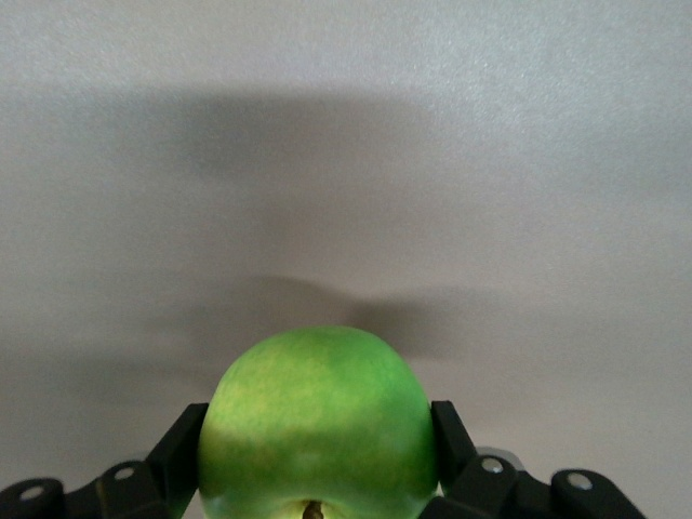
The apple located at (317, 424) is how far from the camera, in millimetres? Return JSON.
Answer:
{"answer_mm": 116}
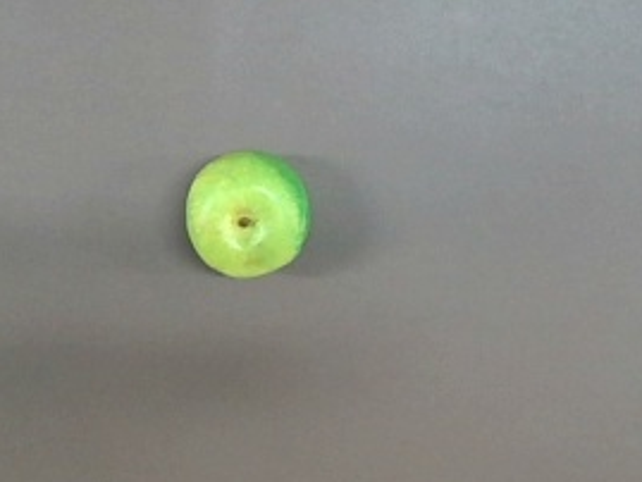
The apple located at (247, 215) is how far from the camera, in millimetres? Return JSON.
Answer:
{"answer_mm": 577}
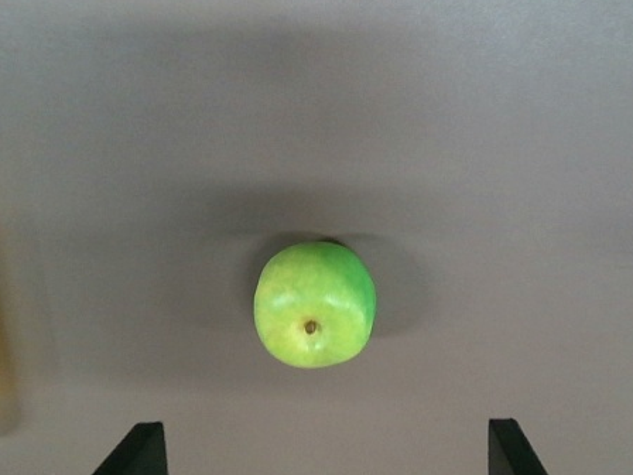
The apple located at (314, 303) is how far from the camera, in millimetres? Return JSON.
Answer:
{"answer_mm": 330}
